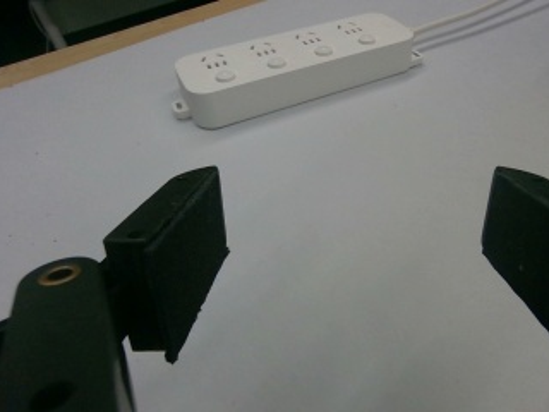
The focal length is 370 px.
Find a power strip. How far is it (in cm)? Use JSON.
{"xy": [247, 79], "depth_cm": 27.9}
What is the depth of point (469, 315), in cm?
18.3
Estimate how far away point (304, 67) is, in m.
0.291
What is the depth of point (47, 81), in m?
0.349
